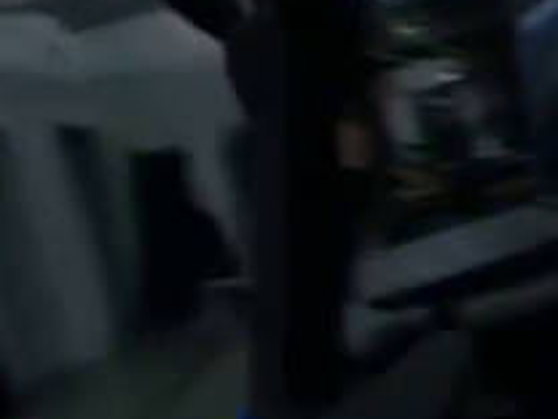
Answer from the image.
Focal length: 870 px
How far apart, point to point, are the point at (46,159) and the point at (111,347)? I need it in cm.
120.1 cm.
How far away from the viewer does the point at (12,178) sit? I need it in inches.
225.0 in.
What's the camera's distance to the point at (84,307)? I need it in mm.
5747 mm.
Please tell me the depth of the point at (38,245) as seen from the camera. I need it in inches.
226.0 in.
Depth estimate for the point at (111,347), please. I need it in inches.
227.0 in.
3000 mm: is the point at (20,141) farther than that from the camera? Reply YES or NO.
YES.
